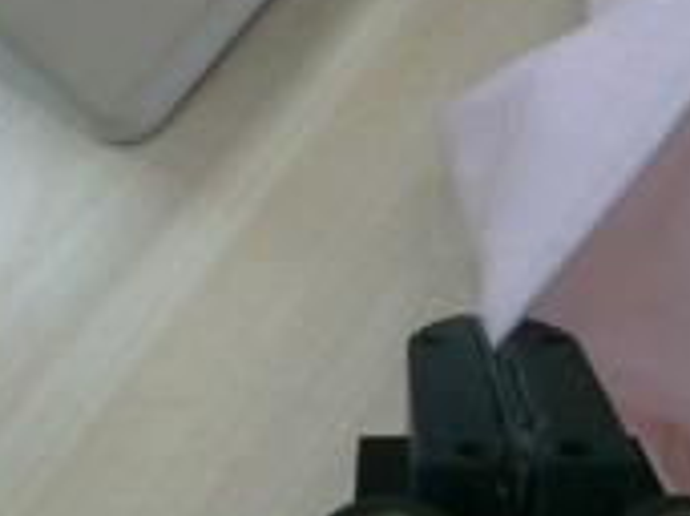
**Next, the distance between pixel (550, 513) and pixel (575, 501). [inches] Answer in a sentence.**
Pixel (550, 513) and pixel (575, 501) sit about 0.1 in from each other.

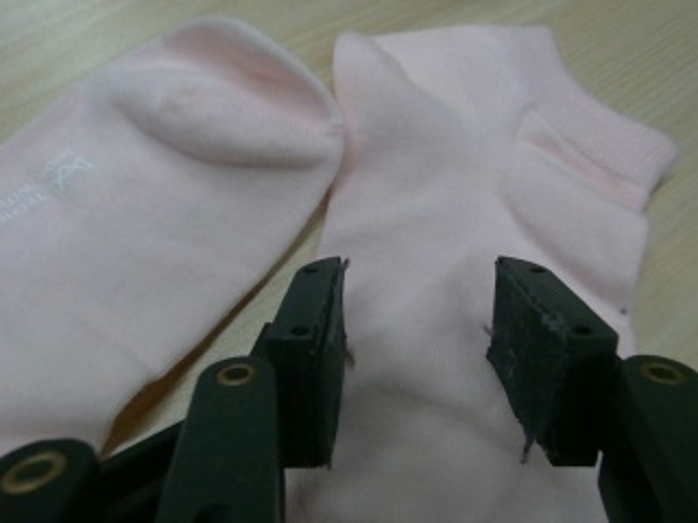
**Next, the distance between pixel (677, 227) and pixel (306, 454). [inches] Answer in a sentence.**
Pixel (677, 227) and pixel (306, 454) sit about 4.4 in from each other.

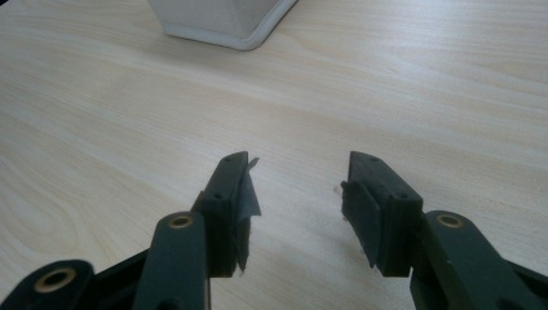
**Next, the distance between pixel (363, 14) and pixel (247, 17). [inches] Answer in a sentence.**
Pixel (363, 14) and pixel (247, 17) sit about 3.4 in from each other.

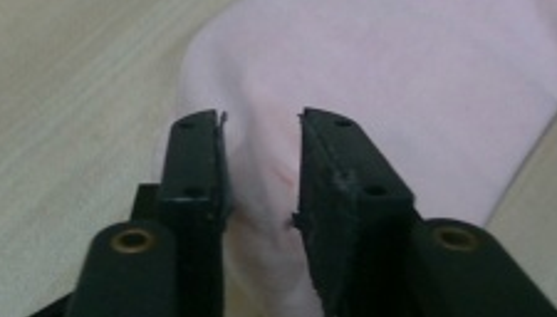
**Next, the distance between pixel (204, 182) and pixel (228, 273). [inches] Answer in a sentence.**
Pixel (204, 182) and pixel (228, 273) sit about 1.6 in from each other.

